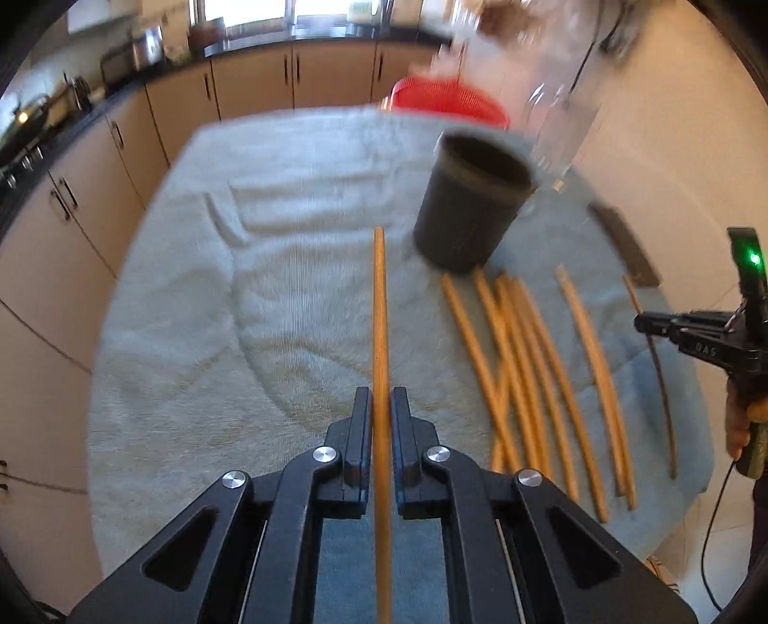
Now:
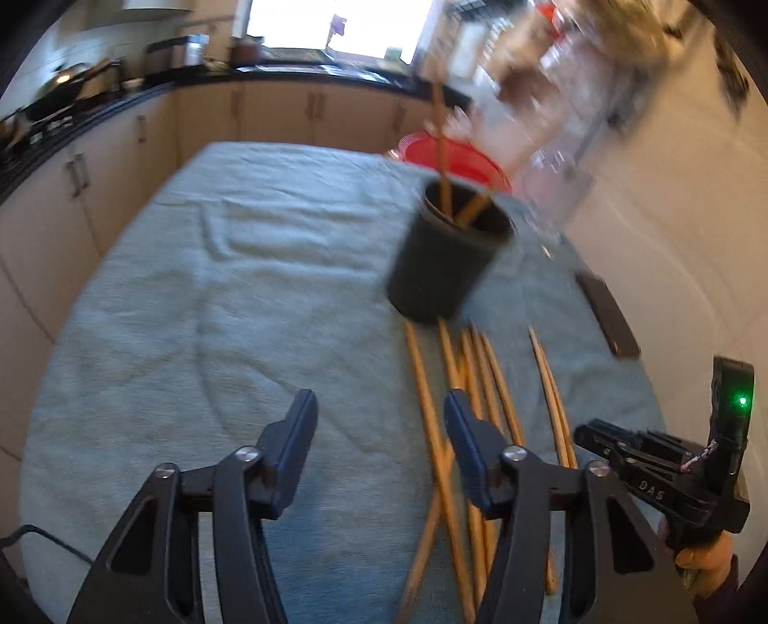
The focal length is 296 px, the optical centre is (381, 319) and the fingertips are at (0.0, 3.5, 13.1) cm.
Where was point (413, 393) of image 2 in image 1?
[461, 345]
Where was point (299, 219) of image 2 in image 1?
[311, 189]
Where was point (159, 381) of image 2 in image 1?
[211, 385]
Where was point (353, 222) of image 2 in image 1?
[366, 181]
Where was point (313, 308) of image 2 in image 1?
[348, 277]
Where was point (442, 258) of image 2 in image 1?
[472, 212]
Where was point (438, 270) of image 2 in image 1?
[469, 224]
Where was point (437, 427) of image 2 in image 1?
[489, 375]
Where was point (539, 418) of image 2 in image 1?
[578, 357]
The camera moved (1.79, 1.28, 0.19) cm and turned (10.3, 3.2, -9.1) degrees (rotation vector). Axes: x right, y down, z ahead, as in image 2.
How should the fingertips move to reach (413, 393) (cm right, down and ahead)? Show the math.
Same point in image 1: (461, 345)
Lens distortion: small
Without the rotation = (461, 345) rotated by (-10.3, -3.2, 9.1) degrees = (437, 411)
Shift in x = 437 − 413 = 24 px
Pixels from centre = 437 − 381 = 56 px
Depth = (focal length × move right − pixels from centre × move ahead) ÷ shift = (296 × 1.79 − 56 × 0.19) ÷ 24 = (529.84 − 10.64) ÷ 24 = 519.2 ÷ 24 = 21.6 cm
Right of the camera = (x − centre x) × depth ÷ focal length = (413 − 381) × 21.6 ÷ 296 = 2.3 cm
Down from the camera = (y − centre y) × depth ÷ focal length = (393 − 319) × 21.6 ÷ 296 = 5.4 cm
Offset = (right, down, depth) − fingertips = (2.3, 5.4, 21.6) − (0.0, 3.5, 13.1) = (2.3, 1.9, 8.5) cm
If I closed now, would that point be between the fingertips? no
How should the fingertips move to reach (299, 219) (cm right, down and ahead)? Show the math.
Same point in image 1: (311, 189)
Lens distortion: too large to triangulate
Depth ≈ 30.1 cm
Right of the camera ≈ -9.0 cm
Down from the camera ≈ -11.0 cm
Offset = (right, down, depth) − fingertips = (-9.0, -11.0, 30.1) − (0.0, 3.5, 13.1) = (-9.0, -14.5, 17.0) cm
If I closed now, would that point be between the fingertips? no
